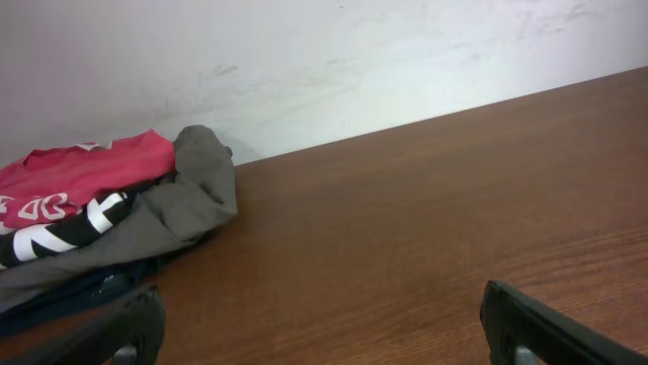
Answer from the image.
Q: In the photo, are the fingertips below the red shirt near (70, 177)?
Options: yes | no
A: yes
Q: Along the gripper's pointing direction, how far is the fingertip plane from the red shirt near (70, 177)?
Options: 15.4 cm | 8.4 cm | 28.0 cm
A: 28.0 cm
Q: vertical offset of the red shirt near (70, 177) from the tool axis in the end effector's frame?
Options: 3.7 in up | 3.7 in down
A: 3.7 in down
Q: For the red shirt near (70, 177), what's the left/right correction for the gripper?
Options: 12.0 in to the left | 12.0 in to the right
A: 12.0 in to the left
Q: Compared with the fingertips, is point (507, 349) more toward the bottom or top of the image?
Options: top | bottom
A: bottom
